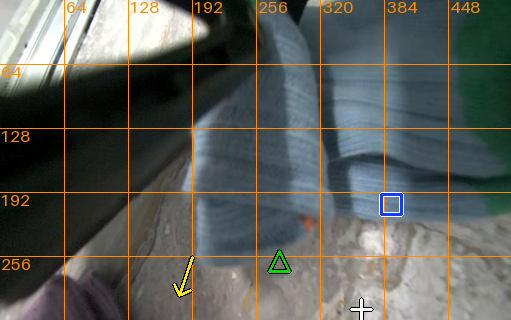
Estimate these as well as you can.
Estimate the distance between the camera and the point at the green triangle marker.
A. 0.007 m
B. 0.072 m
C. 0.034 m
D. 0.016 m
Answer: B.
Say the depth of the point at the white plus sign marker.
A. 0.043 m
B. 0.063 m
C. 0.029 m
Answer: B.
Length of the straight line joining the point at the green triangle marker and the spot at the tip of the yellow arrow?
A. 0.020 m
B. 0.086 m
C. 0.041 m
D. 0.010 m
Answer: C.
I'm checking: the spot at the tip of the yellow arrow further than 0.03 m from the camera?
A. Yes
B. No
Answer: A.
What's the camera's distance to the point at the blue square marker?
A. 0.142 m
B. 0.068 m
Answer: B.
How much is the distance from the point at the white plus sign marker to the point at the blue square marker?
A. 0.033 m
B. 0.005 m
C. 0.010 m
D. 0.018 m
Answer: A.
